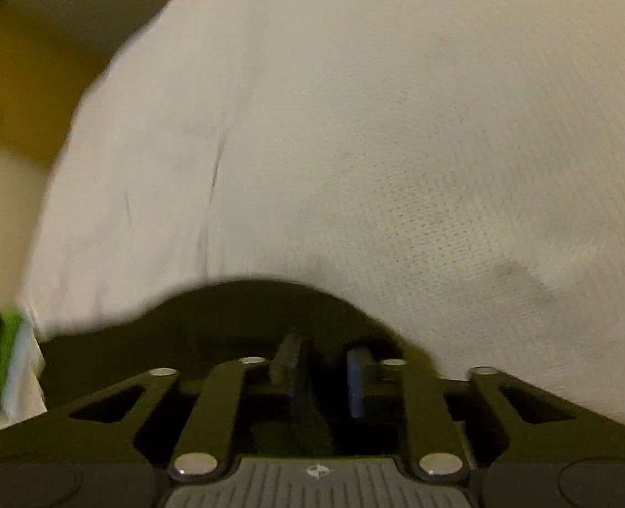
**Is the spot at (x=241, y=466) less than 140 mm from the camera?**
yes

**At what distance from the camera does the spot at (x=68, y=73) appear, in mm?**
1935 mm

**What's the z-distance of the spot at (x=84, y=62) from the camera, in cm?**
201.1 cm

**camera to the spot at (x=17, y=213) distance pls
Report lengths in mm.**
1705 mm

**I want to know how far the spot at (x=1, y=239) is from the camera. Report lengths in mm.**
1632 mm

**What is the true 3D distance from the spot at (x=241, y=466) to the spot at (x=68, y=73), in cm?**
259.5 cm

